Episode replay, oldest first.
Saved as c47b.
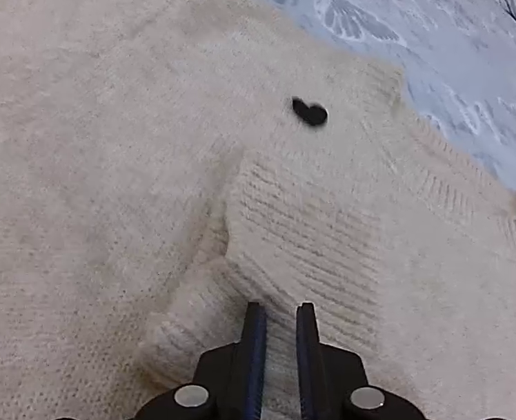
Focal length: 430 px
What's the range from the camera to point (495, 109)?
383 mm.
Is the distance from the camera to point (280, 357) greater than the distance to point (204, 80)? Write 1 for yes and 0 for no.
0
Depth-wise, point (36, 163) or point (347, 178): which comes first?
Point (36, 163).
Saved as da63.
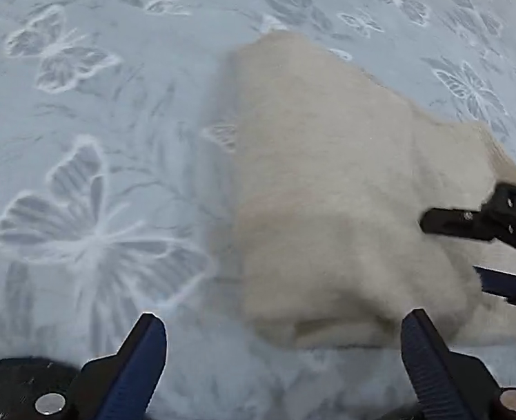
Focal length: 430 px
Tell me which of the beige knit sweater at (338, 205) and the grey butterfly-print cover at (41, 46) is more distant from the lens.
The grey butterfly-print cover.
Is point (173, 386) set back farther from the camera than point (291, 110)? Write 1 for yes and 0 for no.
0
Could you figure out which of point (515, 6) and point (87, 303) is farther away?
Point (515, 6).
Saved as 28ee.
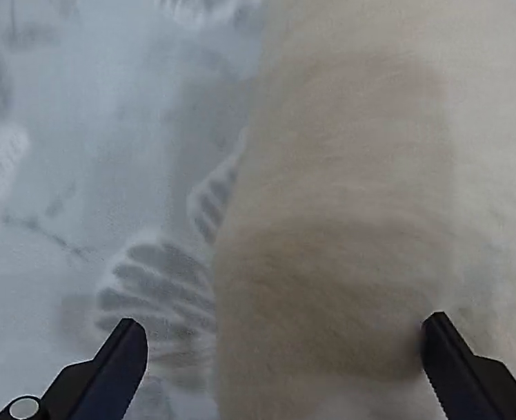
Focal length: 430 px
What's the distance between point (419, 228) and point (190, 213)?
90 mm.
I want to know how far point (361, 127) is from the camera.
118 mm.
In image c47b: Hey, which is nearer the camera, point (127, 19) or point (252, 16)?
Point (127, 19).
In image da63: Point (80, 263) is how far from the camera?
265 mm.
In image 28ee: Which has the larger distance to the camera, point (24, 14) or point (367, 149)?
Point (24, 14).
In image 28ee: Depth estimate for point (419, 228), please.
110 mm.
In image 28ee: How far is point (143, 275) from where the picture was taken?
157 mm.
